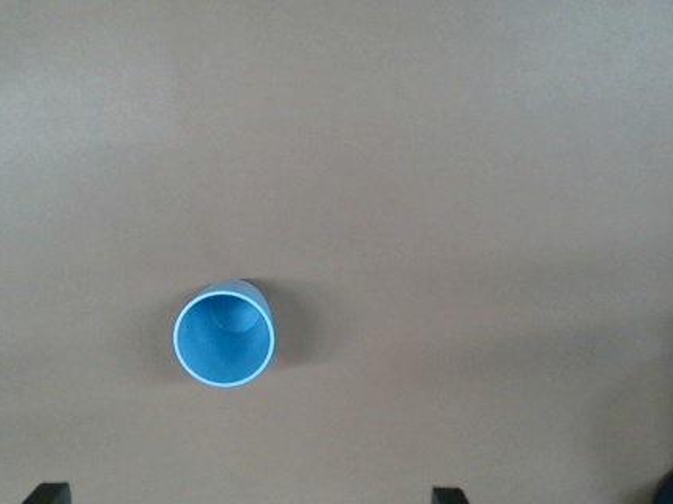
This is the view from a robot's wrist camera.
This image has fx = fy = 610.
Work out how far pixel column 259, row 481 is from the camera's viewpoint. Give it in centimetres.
I'd estimate 60.1 centimetres.
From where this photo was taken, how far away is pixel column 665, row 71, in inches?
It's 22.0 inches away.
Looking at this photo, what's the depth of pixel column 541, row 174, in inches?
I'd estimate 22.4 inches.
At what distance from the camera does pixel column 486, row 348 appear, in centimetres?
Pixel column 486, row 348 sits about 59.1 centimetres away.
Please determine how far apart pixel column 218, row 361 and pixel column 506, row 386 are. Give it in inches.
Just about 11.1 inches.
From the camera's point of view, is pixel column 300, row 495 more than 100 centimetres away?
no
